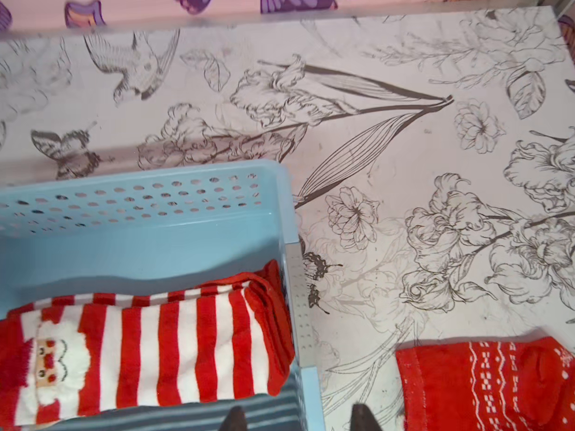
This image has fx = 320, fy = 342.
[request] To line the gripper up with the basket near (142, 233) along the image's horizontal axis, should it move left or right? Return JSON.
[reply] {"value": "left"}
[request] Can you tell me whether the Santa-faced snowflake sock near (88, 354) is more than 50 centimeters from the gripper's fingertips in a straight line? Return JSON.
[reply] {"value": false}
[request] Please state whether the basket near (142, 233) is down or up from the Santa-faced snowflake sock in the image frame. Return JSON.
[reply] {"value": "up"}
